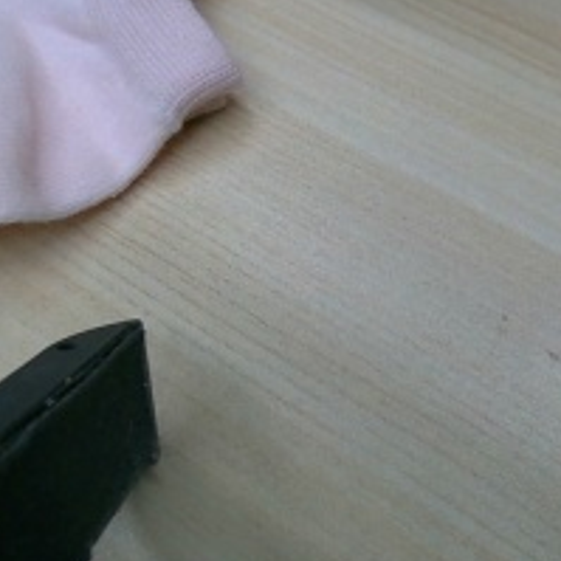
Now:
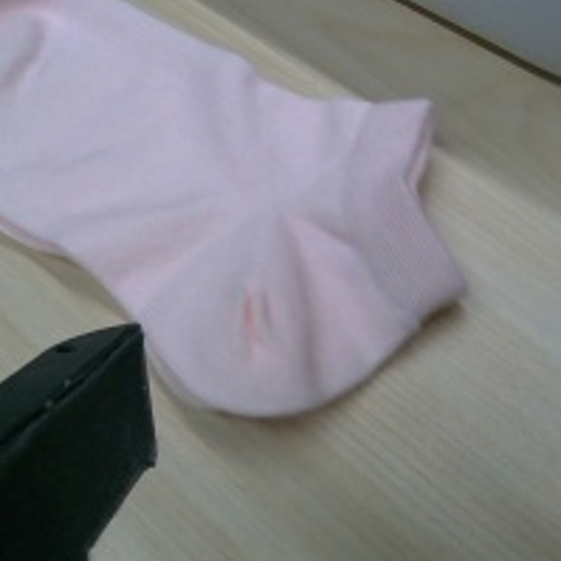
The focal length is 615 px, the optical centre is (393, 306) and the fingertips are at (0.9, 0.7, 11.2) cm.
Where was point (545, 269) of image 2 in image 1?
[350, 61]
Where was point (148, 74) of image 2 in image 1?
out of view
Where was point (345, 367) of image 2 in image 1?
[85, 179]
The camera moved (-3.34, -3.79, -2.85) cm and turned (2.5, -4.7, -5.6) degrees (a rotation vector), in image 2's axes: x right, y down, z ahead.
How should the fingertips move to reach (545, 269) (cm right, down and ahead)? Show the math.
Match in image 1: (350, 61)
Lens distortion: small
With the camera's turn undone = (350, 61) rotated by (-2.5, 4.7, 5.6) degrees = (423, 91)
Disparity in y = 91 - 269 = -178 px
Pixels from centre = 91 - 306 = -215 px
Depth = (focal length × move down - pixels from centre × move ahead) / disparity = (615 × (-3.79) - (-215) × (-2.85)) / (-178) = (-2330.85 - 612.75) / (-178) = -2943.6 / (-178) = 16.5 cm
Right of the camera = (x - centre x) × depth / focal length = (545 - 393) × 16.5 / 615 = 4.1 cm
Down from the camera = (y - centre y) × depth / focal length = (269 - 306) × 16.5 / 615 = -1.0 cm
Offset = (right, down, depth) - fingertips = (4.1, -1.0, 16.5) - (0.9, 0.7, 11.2) = (3.2, -1.7, 5.3) cm
Would closing now pinch that exact spot? no
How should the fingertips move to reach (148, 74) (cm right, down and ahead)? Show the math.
Match in image 1: out of view, so can't triangulate
Estimated depth ≈ 19.7 cm
Right of the camera = (x - centre x) × depth / focal length = (148 - 393) × 19.7 / 615 = -7.8 cm
Down from the camera = (y - centre y) × depth / focal length = (74 - 306) × 19.7 / 615 = -7.4 cm
Offset = (right, down, depth) - fingertips = (-7.8, -7.4, 19.7) - (0.9, 0.7, 11.2) = (-8.7, -8.1, 8.5) cm
Would closing now pinch that exact spot? no
